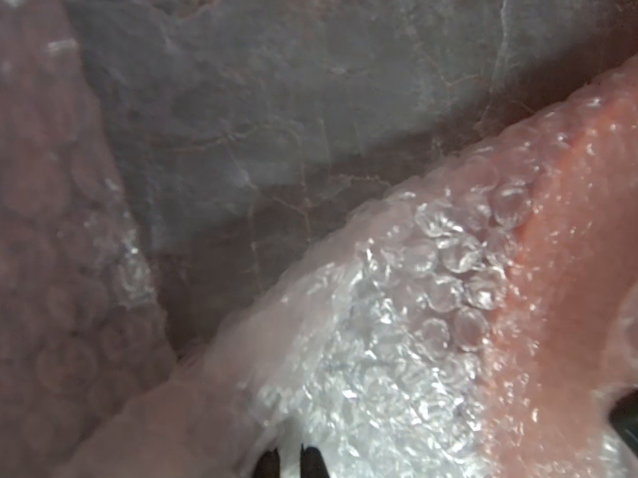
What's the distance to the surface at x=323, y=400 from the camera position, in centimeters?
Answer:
Approximately 9.0 centimeters.
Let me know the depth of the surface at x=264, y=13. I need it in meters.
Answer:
Somewhere near 0.082 meters.
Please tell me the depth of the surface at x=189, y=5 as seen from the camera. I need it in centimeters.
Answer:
7.5 centimeters, roughly.
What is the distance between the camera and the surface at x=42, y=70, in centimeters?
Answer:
I'd estimate 6.4 centimeters.
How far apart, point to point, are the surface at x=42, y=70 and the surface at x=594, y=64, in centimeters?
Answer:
It comes to 16.7 centimeters.
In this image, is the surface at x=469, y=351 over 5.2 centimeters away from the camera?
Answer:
yes
